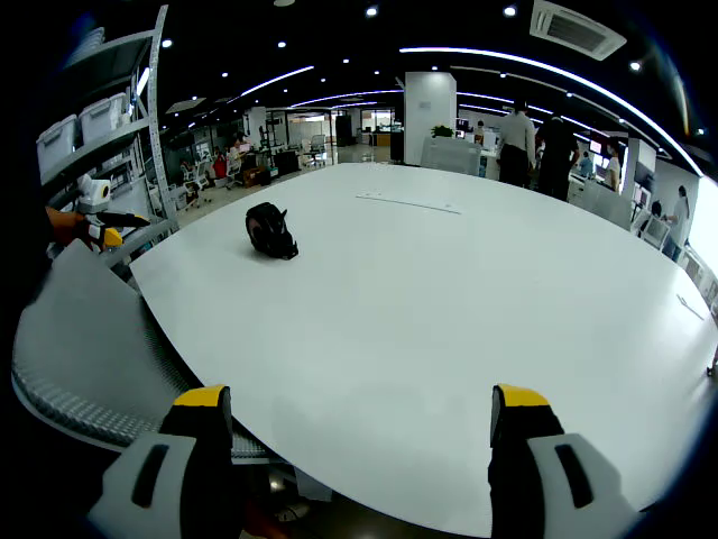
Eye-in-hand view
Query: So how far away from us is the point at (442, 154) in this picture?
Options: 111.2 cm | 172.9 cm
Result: 172.9 cm
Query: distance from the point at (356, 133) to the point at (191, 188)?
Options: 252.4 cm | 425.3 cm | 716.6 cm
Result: 425.3 cm
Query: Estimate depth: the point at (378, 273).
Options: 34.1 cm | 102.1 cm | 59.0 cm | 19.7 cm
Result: 34.1 cm
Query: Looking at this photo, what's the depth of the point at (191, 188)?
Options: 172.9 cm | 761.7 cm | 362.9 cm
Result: 362.9 cm
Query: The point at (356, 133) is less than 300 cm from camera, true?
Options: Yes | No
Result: No
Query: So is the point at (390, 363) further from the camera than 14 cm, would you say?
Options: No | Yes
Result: Yes
